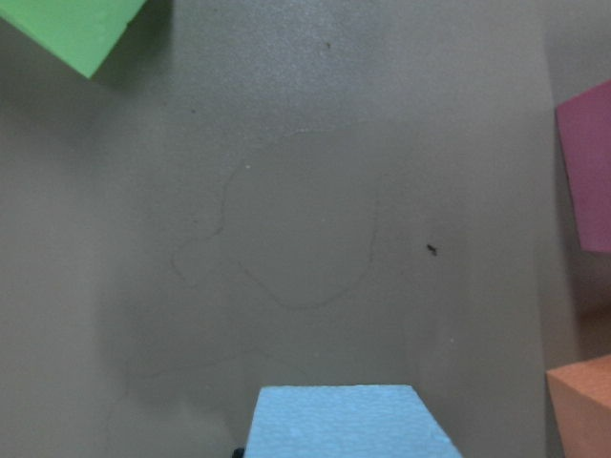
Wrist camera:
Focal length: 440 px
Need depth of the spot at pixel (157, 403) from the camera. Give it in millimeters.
172 mm
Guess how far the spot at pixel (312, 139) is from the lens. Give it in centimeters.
17.5 cm
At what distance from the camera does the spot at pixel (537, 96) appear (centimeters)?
17.8 cm
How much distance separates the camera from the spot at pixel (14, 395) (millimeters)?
169 mm
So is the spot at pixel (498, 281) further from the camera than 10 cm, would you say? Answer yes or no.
yes
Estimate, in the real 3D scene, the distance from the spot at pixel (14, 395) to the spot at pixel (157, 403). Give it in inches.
2.2 in
